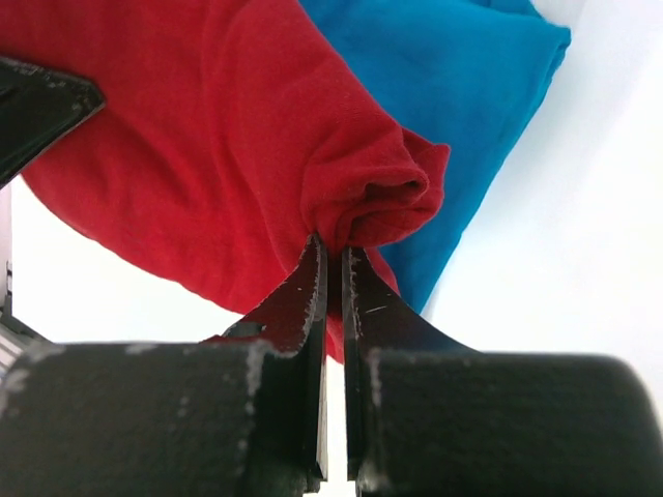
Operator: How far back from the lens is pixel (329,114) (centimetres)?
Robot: Roughly 14.9 centimetres.
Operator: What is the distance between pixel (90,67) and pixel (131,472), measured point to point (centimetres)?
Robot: Roughly 23.0 centimetres.
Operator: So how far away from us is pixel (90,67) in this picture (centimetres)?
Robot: Roughly 20.4 centimetres.
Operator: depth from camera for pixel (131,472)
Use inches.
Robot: Roughly 1.4 inches.
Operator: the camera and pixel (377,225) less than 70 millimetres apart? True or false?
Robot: False.
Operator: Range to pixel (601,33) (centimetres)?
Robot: Roughly 23.1 centimetres.
